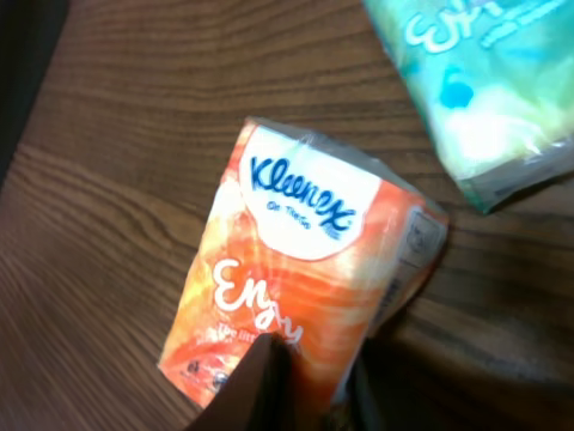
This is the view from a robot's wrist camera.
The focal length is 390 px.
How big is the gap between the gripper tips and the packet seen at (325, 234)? The fingertips are 3.3 centimeters from the packet seen at (325, 234).
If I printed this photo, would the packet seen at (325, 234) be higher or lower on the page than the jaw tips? The packet seen at (325, 234) is higher in the photo.
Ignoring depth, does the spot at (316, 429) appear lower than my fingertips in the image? Yes.
